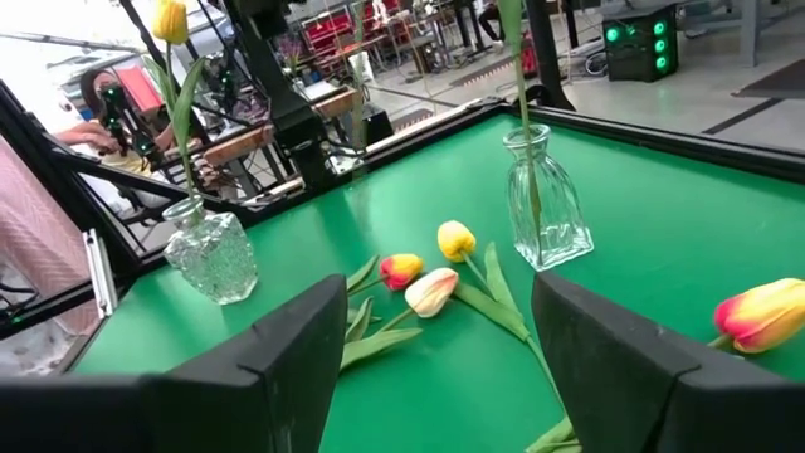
Along the direction of approach, how far does the stem at <406, 313> lie ahead of the tips? A rough figure will do. Answer: 21 cm from the fingertips.
Robot self-check: advance 40 cm in gripper direction; still short of the broad leaf at <359, 350>? Answer: No.
alignment move for the broad leaf at <359, 350>? A rough figure will do. Answer: Translate 4 cm left and 15 cm down.
Gripper needs to face the stem at <406, 313>. What's the shift across and up/down? A rough figure will do. Answer: That's 1 cm left and 14 cm down.
